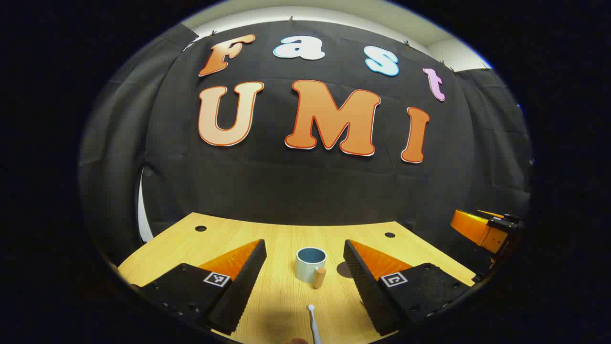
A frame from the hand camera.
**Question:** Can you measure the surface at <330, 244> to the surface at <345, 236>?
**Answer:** 92 millimetres

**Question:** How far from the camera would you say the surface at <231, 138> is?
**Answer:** 522 millimetres

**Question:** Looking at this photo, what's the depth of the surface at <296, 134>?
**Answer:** 544 millimetres

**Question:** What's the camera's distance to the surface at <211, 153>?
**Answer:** 550 millimetres

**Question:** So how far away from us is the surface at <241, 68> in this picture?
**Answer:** 452 millimetres

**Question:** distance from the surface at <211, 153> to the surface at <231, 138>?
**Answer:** 128 millimetres

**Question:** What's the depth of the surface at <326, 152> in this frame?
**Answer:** 571 millimetres

